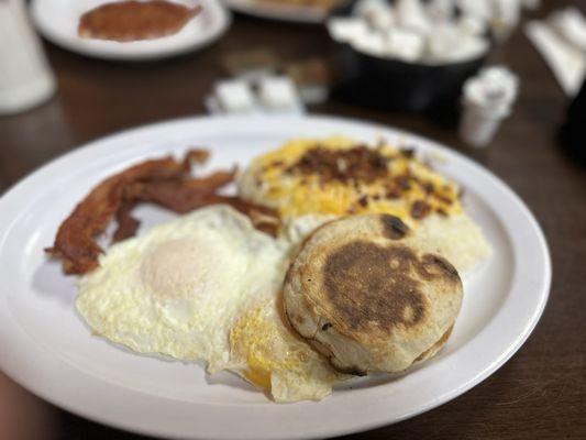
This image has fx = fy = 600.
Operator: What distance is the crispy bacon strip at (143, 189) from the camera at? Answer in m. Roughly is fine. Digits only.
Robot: 0.39
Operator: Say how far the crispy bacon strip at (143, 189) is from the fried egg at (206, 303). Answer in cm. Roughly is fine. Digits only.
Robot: 10
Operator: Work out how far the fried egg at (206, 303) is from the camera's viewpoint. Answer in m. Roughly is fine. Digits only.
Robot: 0.32
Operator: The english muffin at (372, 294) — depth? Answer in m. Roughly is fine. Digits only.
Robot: 0.30
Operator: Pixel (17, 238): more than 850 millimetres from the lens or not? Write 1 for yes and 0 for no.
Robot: 0
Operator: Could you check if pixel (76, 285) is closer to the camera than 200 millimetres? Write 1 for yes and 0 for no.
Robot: 0
